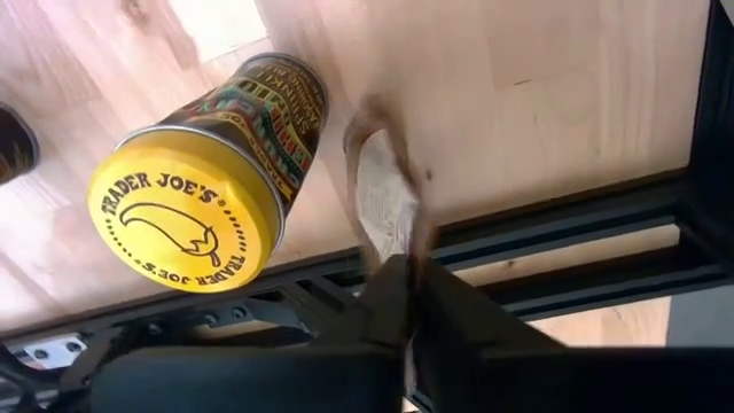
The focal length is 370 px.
Prompt: Give me the direct distance from the small brown packet at (x=384, y=200) to the yellow-lidded jar at (x=189, y=224). Give it in millimeters.
Response: 58

Prompt: Camera-to-spot at pixel (x=427, y=82) range? Give it in millimeters.
Response: 177

Prompt: Camera-to-spot at pixel (x=275, y=240) range? Give it in millimeters.
Response: 105

Prompt: Is the camera more than 200 mm away from the yellow-lidded jar at (x=189, y=224)?
Response: No.

Prompt: the small brown packet at (x=384, y=200) further than 90 mm from cam
Response: Yes.

Prompt: The spot at pixel (x=36, y=162) vs the spot at pixel (x=38, y=26): is the first one farther from the camera?
Response: Yes.

Prompt: Check whether the distance from the camera to the spot at pixel (x=181, y=200) is below 50 mm.
Response: No.

Prompt: Is the gap between the camera and the spot at pixel (x=543, y=111) smaller than 90 mm?
Response: No.

